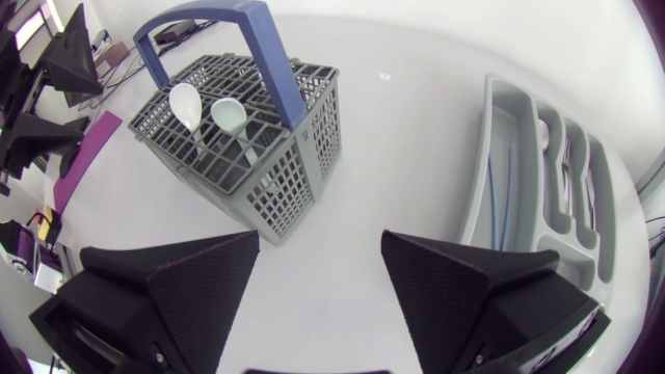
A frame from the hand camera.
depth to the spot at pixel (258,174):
148 mm
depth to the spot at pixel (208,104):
192 mm
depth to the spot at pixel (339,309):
197 mm
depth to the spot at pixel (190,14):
104 mm
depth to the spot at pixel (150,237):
259 mm
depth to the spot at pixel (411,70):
387 mm
